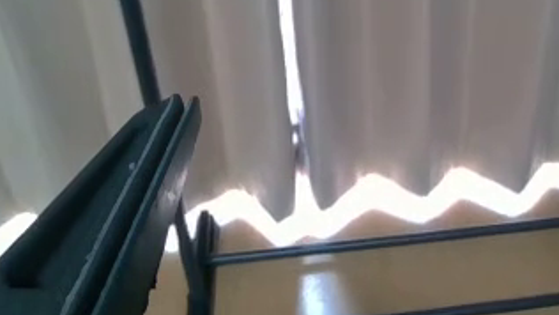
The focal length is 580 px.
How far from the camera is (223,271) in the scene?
102.9 cm

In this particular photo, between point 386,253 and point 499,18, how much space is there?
17.43 inches

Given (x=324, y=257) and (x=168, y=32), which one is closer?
(x=168, y=32)

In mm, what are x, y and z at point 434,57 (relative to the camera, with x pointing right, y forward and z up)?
(246, 899, 160)

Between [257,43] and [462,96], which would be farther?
[462,96]

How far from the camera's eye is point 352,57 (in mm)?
929

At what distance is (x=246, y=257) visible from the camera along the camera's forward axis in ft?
3.402

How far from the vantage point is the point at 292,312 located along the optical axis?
949mm

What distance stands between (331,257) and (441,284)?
194mm

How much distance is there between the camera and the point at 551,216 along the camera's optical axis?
103.2 centimetres

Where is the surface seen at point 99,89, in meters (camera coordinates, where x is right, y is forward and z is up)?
(-0.283, 0.979, 0.111)

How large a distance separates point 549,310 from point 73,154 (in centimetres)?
82.2

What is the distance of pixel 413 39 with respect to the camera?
88.2 cm

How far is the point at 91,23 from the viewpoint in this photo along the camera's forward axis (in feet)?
2.938

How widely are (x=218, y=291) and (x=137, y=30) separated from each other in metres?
0.490

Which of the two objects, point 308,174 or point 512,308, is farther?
point 308,174

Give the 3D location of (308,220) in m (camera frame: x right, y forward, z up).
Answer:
(0.056, 1.077, -0.113)

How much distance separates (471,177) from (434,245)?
16.4 centimetres

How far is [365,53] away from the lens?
3.049 ft

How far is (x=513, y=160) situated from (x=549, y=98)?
13.1 centimetres

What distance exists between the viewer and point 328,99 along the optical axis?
0.950m
